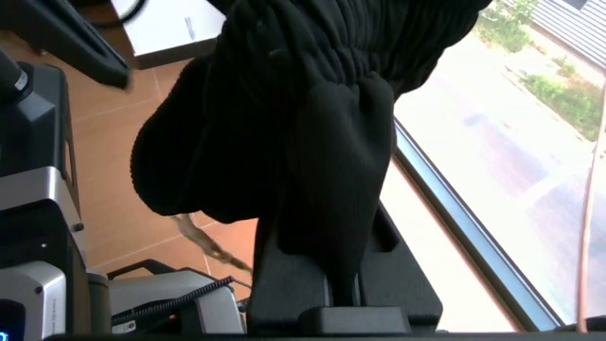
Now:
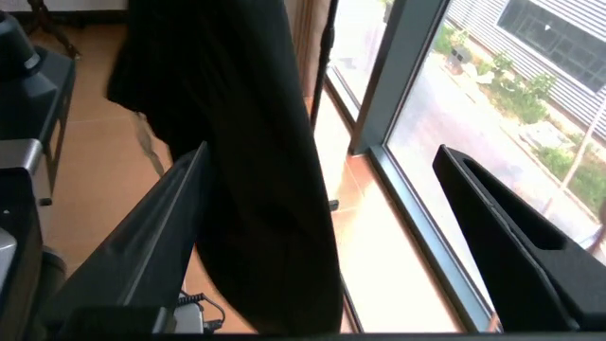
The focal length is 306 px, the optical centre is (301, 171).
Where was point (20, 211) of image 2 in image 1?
[59, 240]
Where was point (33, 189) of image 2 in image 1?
[64, 218]
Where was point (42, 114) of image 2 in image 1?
[46, 138]
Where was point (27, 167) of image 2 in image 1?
[52, 197]
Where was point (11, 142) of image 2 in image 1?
[27, 174]
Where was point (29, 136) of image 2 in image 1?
[44, 164]
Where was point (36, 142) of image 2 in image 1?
[52, 169]
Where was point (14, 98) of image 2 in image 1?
[11, 127]
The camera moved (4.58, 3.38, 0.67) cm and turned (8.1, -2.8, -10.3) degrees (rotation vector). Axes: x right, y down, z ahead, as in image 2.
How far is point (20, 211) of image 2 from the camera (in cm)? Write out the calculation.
Same point in image 1: (59, 240)
Lens distortion: too large to triangulate
Estimated depth ≈ 34.5 cm
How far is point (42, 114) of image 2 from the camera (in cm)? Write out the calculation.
Same point in image 1: (46, 138)
Lens distortion: too large to triangulate
Estimated depth ≈ 39.6 cm
